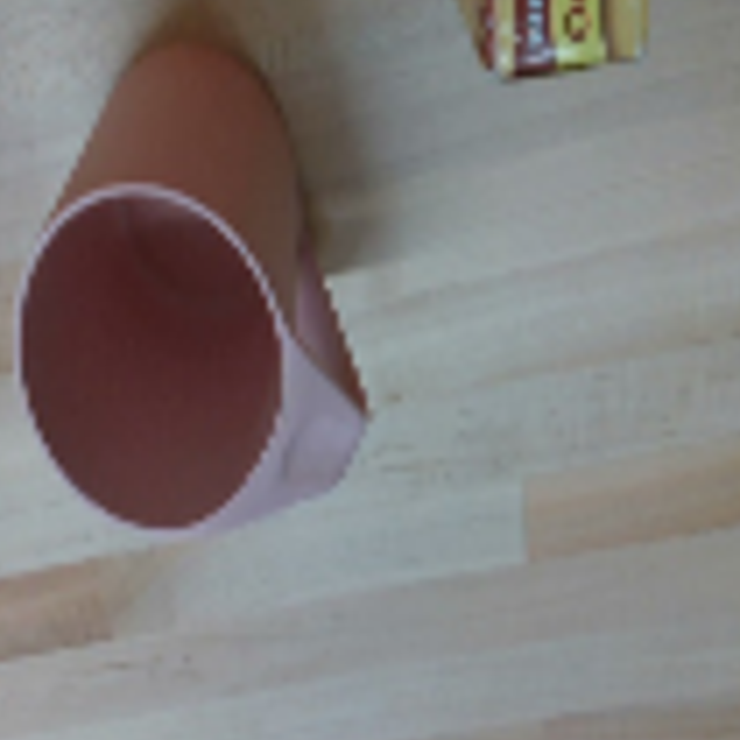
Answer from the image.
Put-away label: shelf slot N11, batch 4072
Question: How far from pixel [38, 694] is the mug at [179, 341], in cm? Format: JSON
Answer: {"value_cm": 17.5}

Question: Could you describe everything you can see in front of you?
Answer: A pinkish mug with a handle on its right side is on a pale wooden surface, with its open rim facing the camera. At the top edge, part of a small yellow and dark red printed package is visible.

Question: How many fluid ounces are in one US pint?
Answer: 16 fluid ounces

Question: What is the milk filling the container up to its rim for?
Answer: There's no milk; it looks empty.

Question: Compute the depth of the mug at [179, 341] in camera coordinates. I need it in cm. Format: JSON
Answer: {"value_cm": 34.0}

Question: Pixel [489, 433] closer than pixel [123, 313]? Format: JSON
Answer: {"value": false}

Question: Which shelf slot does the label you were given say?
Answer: Slot N11

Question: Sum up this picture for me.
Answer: It shows a pinkish mug on a light wooden surface, with part of a small colourful package at the top edge.

